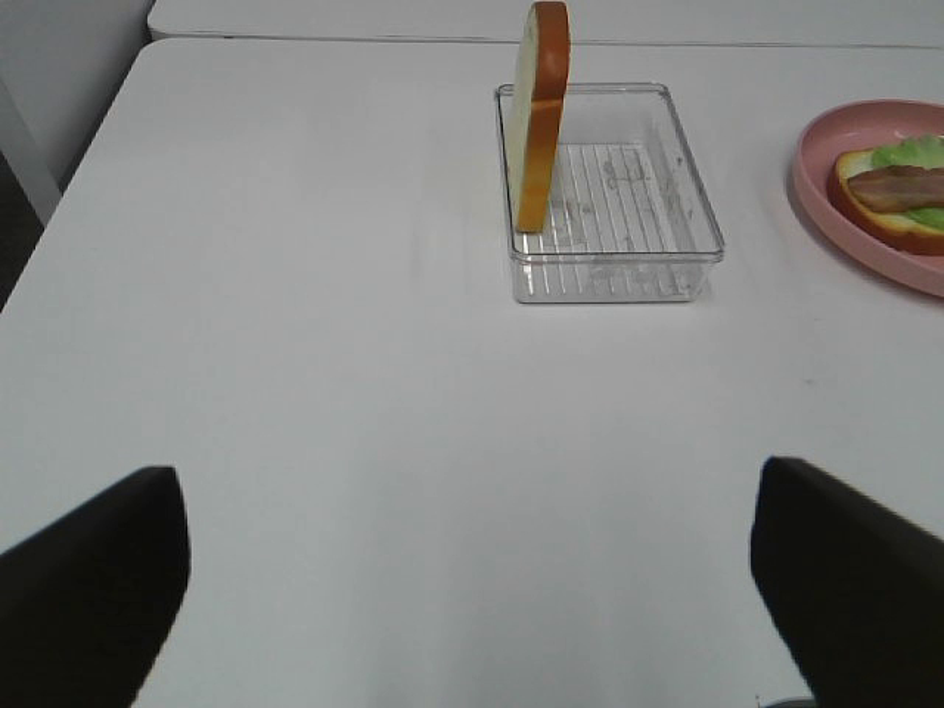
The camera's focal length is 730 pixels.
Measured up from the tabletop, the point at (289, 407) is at 0 cm.
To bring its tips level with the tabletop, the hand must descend 24 cm.
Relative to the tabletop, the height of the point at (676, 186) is 3 cm.
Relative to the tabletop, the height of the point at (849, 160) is 2 cm.
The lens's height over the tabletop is 36 cm.
